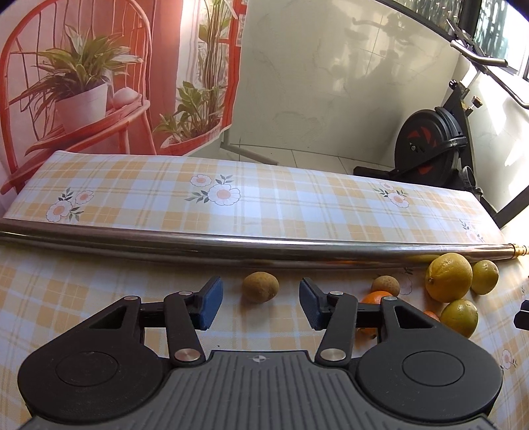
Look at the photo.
<question>Planning a pinch grasp: is the brown fruit near [260, 285] narrower than the 2.1 in finger gap? Answer yes or no.</question>
<answer>Yes.</answer>
<question>What is the depth value of the brown fruit near [260, 285] (inches)?</question>
<answer>7.5 in.</answer>
